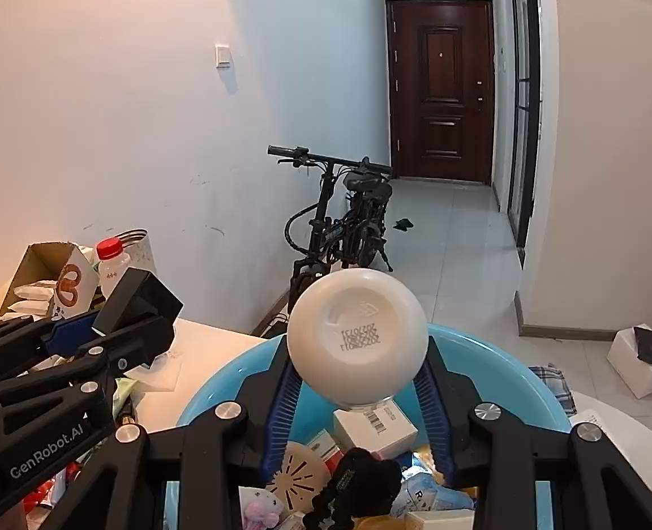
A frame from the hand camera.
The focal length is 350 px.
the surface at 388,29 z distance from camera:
3.12 metres.
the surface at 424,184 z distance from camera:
3.69 metres.
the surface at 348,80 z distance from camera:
2.33 metres.
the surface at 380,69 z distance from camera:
3.06 metres.
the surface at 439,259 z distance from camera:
2.20 metres.
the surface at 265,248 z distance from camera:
1.64 metres.
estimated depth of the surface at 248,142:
1.39 metres.
